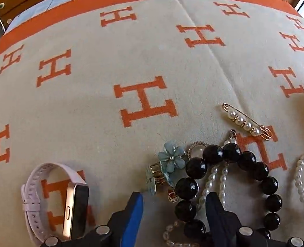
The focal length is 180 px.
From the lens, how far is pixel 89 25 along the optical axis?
20.3cm

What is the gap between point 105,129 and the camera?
0.471ft

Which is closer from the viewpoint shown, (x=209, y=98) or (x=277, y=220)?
(x=277, y=220)

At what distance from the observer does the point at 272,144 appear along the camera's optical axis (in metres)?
0.134

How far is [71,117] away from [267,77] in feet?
0.675

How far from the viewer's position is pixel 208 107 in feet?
0.487

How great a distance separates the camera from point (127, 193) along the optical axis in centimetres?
12.3

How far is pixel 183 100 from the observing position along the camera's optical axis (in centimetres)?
15.2

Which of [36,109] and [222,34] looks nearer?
[36,109]

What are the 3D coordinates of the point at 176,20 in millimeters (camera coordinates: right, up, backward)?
(27, 133, -199)

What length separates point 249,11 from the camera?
22.3cm

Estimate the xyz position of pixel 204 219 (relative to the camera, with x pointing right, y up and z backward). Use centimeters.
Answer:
(3.8, -7.0, -11.3)

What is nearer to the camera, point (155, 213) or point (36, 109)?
point (155, 213)

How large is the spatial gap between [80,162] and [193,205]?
93mm

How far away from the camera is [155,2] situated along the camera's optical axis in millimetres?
219

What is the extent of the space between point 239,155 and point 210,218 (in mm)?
53

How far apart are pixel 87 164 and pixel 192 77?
12.0 centimetres
